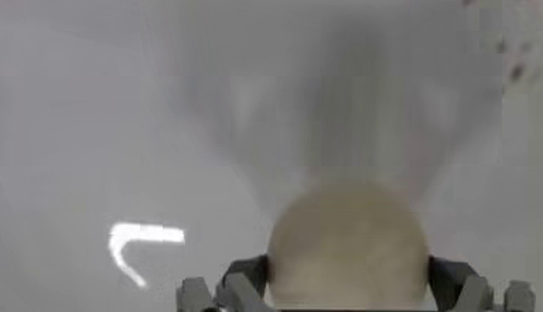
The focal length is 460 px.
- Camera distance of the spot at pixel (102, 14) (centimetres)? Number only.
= 28.6
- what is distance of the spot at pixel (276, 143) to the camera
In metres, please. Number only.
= 0.297
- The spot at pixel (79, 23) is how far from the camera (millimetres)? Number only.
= 286
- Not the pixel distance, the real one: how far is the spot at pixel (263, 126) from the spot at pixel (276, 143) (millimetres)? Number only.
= 13
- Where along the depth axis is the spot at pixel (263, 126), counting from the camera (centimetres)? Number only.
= 29.6
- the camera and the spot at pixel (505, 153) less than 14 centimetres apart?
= No.
